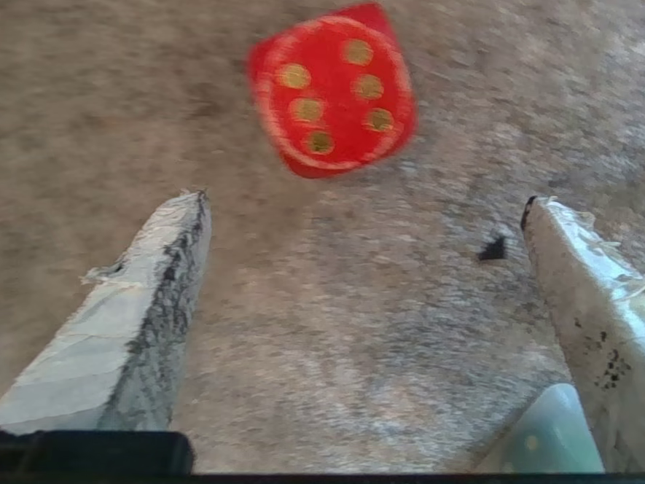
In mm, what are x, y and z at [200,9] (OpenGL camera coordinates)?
(-51, 96, -193)

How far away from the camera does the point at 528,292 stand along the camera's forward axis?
0.794 ft

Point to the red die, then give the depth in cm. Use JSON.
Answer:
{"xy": [332, 90], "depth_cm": 16.0}

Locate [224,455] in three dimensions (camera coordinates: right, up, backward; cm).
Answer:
(-5.6, -12.2, -26.8)

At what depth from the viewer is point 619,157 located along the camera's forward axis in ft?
0.724

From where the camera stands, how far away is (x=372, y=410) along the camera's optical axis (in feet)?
0.859

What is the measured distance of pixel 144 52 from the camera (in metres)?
0.198

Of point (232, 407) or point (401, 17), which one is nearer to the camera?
point (401, 17)

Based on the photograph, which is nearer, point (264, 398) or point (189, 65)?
point (189, 65)

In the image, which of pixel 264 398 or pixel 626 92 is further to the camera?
pixel 264 398

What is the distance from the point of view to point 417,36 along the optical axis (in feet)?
0.657

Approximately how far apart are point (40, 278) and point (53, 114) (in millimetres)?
80

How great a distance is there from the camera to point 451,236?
0.756ft

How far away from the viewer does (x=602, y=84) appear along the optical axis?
0.688 ft

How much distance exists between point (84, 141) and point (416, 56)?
0.498ft

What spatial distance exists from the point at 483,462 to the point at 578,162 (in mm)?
179

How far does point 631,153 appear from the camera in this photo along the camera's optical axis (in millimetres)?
220

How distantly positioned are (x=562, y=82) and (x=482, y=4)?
51 millimetres
